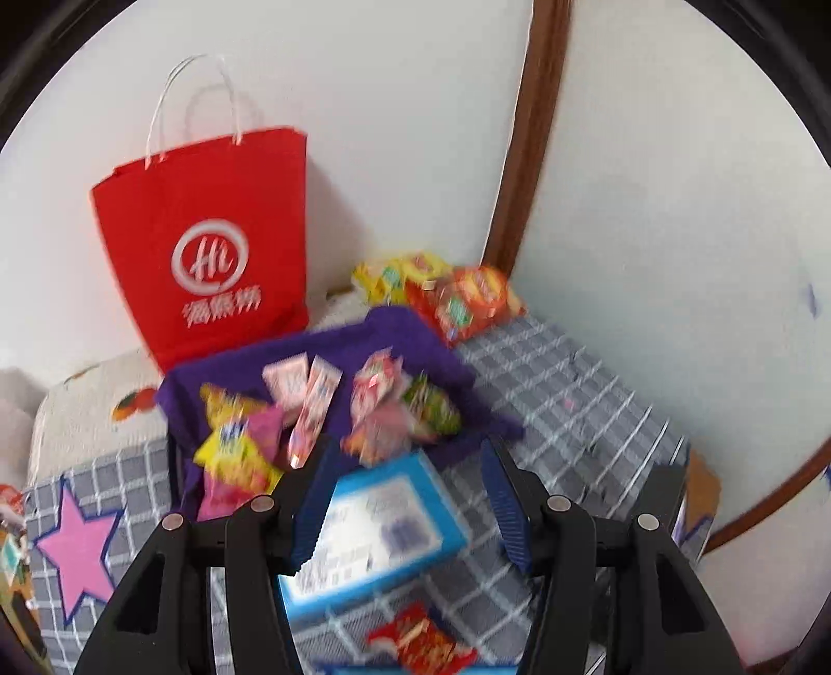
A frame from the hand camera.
**Question:** Does the red snack packet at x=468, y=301 span more than 20 centimeters in width?
**Answer:** nope

**Question:** The blue-and-white soft tissue pack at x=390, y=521 won't move. To reach it, does the red snack packet go up or down in the image?
**Answer:** down

**Question:** In comparison to the red snack packet, how is the blue-and-white soft tissue pack placed relative to the camera: closer or farther?
**Answer:** closer

